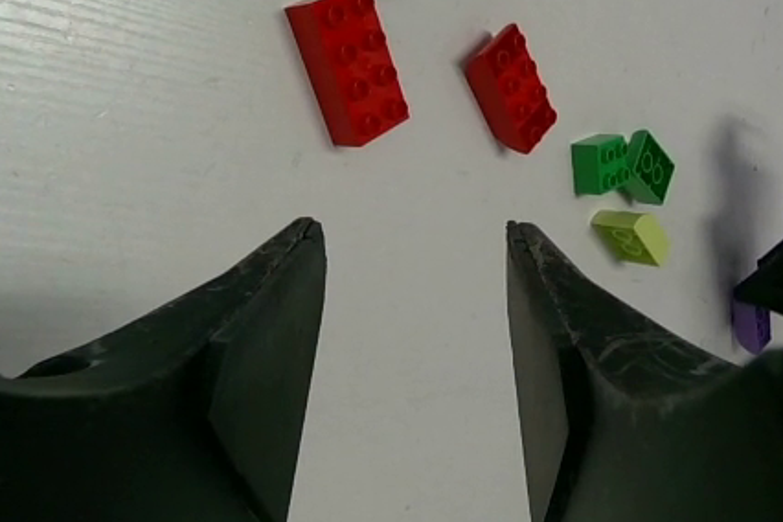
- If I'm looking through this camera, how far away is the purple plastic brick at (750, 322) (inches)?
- About 24.5 inches from the camera.
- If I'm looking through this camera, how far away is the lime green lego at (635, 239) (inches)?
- About 18.2 inches from the camera.
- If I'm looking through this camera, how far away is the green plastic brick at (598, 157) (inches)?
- About 17.3 inches from the camera.
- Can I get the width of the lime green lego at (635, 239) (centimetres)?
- My estimate is 4.4 centimetres.
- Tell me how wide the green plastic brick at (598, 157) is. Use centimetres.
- 3.5 centimetres
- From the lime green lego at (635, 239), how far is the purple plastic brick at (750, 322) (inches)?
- Close to 9.1 inches.
